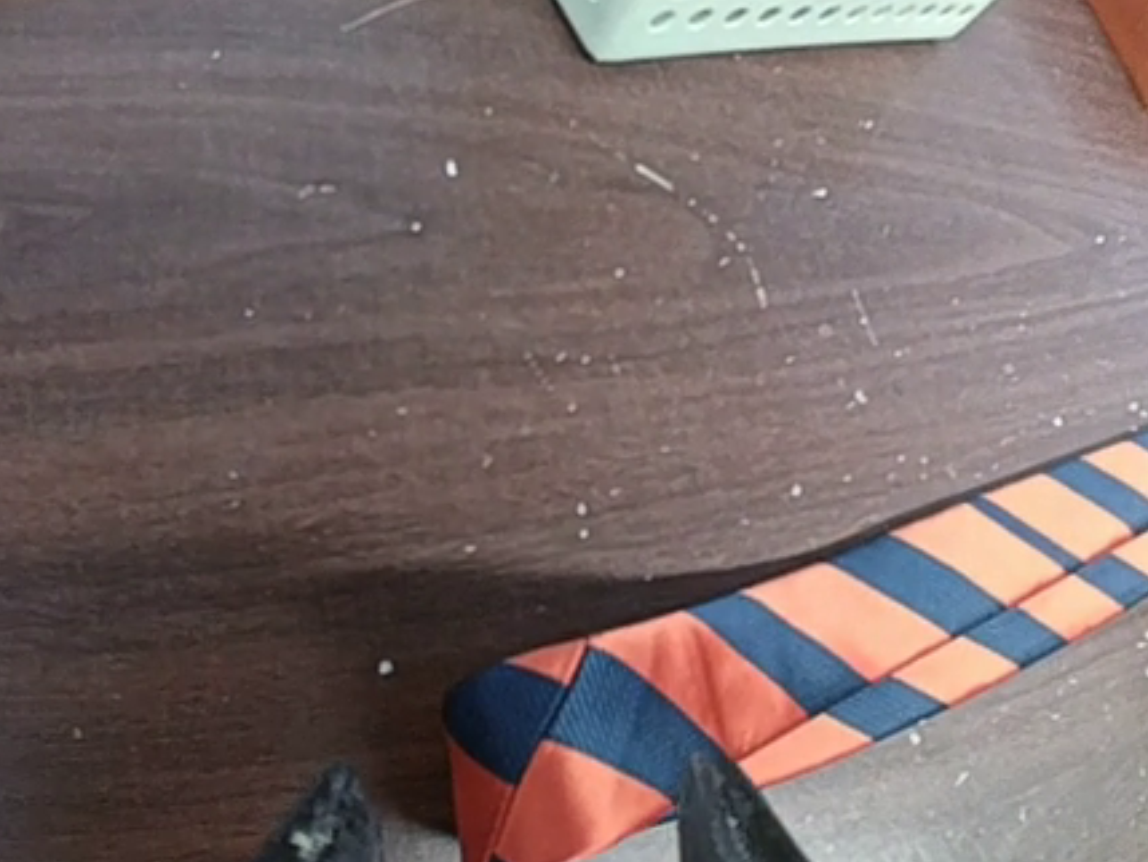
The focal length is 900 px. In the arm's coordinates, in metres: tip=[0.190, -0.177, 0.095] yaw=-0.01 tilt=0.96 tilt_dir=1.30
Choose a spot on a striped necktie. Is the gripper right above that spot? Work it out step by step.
Striped necktie: pixel (576, 740)
Spot straight below the gripper: (385, 782)
Offset right in the image ~ 0.032 m
Offset up in the image ~ 0.009 m
Image right, in the arm's axes = (cos(yaw), sin(yaw)) = (cos(-0.01), sin(-0.01)) = (1.000, -0.010)
Image up, in the arm's axes = (-sin(yaw), cos(yaw)) = (0.010, 1.000)
Move = offset right * image right + offset up * image up = 0.032 * (1.000, -0.010) + 0.009 * (0.010, 1.000) = (0.032, 0.009) m
New position = tip + move = (0.190, -0.177) + (0.032, 0.009) = (0.222, -0.168) m
Length of the move = sqrt(0.032**2 + 0.009**2) = 0.033 m
Lined up (within 0.02 m)? 0.033 >= 0.02, so no
